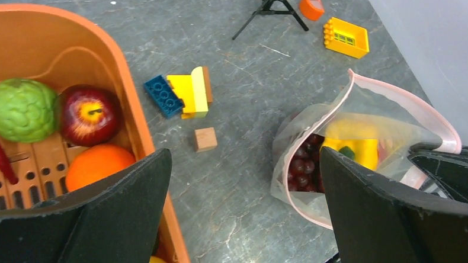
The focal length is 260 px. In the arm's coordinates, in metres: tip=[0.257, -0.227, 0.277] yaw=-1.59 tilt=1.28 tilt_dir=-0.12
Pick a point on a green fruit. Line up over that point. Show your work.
Green fruit: pixel (25, 124)
Where the gripper would land: (187, 197)
Error right in the picture ≈ -0.188 m
Error up in the picture ≈ 0.063 m
Picture right, in the arm's axes = (cos(yaw), sin(yaw)) = (cos(-1.59), sin(-1.59)) = (-0.019, -1.000)
Picture up, in the arm's axes = (-sin(yaw), cos(yaw)) = (1.000, -0.019)
Move = error right × picture right + error up × picture up = -0.188 × (-0.019, -1.000) + 0.063 × (1.000, -0.019) = (0.067, 0.187) m
Target = tip + move = (0.257, -0.227) + (0.067, 0.187) = (0.324, -0.040) m
Length of the move = √(0.067² + 0.187²) = 0.199 m
Lined up before moving (within 0.02 m)? 0.199 ≥ 0.02, so no
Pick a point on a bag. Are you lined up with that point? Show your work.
Bag: pixel (377, 121)
Where the gripper would land: (187, 197)
Error right in the picture ≈ 0.139 m
Error up in the picture ≈ 0.049 m
Picture right, in the arm's axes = (cos(yaw), sin(yaw)) = (cos(-1.59), sin(-1.59)) = (-0.019, -1.000)
Picture up, in the arm's axes = (-sin(yaw), cos(yaw)) = (1.000, -0.019)
Move = error right × picture right + error up × picture up = 0.139 × (-0.019, -1.000) + 0.049 × (1.000, -0.019) = (0.046, -0.140) m
Target = tip + move = (0.257, -0.227) + (0.046, -0.140) = (0.303, -0.367) m
Length of the move = √(0.046² + (-0.140)²) = 0.147 m
Lined up (within 0.02 m)? 0.147 ≥ 0.02, so no
